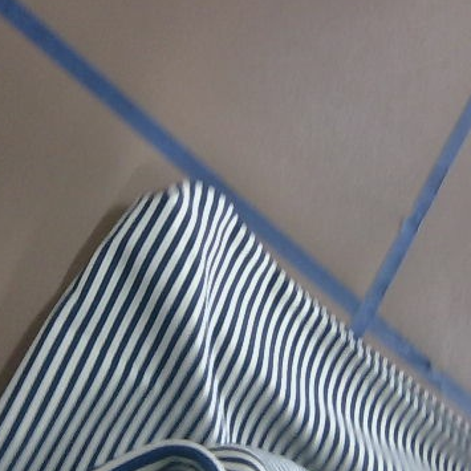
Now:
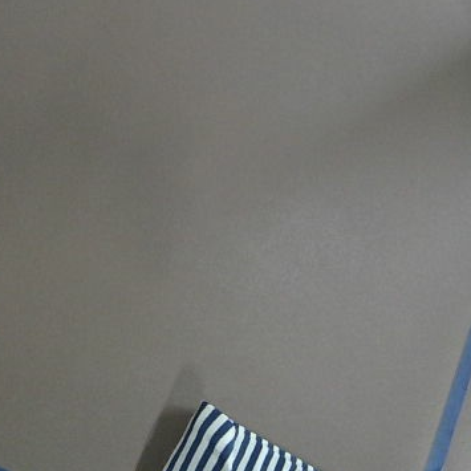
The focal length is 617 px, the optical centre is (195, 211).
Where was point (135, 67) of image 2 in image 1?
out of view
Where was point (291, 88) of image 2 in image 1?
out of view
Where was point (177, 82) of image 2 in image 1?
out of view
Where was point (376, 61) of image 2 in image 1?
out of view
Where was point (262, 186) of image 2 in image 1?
out of view
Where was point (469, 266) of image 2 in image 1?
out of view
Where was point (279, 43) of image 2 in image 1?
out of view
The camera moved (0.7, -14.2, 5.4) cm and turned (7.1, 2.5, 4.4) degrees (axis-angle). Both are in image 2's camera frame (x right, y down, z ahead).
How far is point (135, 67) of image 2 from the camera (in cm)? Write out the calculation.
In image 1: out of view, so can't triangulate
Depth by eye ≈ 28.0 cm
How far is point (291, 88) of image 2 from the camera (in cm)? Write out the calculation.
In image 1: out of view, so can't triangulate
Depth by eye ≈ 31.2 cm
